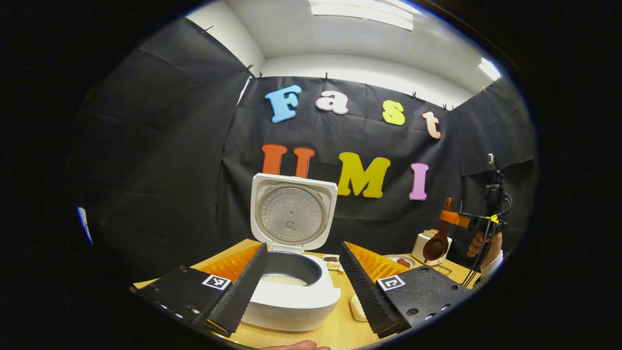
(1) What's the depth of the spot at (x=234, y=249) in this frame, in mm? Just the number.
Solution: 565
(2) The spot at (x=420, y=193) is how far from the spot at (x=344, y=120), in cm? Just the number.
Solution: 73.8
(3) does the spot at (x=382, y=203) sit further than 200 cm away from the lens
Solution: No.
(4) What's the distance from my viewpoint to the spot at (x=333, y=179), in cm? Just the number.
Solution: 88.0
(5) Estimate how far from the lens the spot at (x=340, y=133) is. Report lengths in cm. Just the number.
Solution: 89.5
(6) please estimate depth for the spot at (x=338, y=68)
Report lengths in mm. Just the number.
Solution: 992
